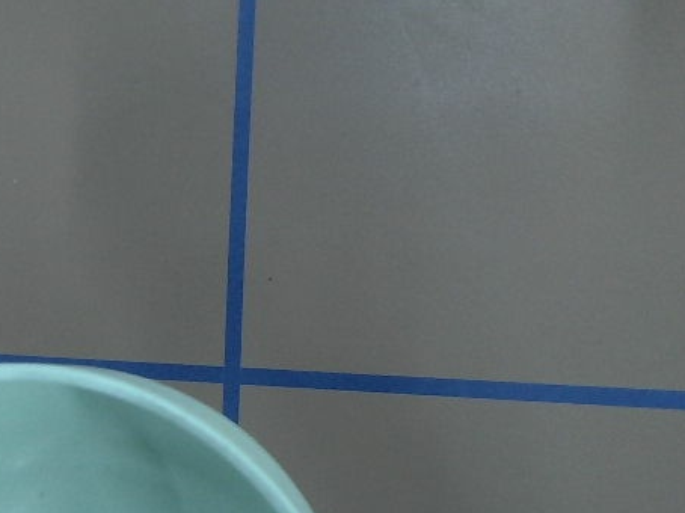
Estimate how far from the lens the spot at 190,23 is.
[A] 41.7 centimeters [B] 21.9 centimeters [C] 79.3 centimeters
[A]
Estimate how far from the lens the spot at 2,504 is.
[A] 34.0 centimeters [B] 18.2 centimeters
[B]
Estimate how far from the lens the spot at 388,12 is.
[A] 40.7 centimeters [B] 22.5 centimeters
[A]
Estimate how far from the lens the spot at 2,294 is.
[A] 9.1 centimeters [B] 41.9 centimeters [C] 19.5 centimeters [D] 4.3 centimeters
[B]
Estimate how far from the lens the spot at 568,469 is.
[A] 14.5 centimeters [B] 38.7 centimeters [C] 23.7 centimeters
[B]
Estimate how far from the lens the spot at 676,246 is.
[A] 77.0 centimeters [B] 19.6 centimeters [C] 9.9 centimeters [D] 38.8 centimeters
[D]
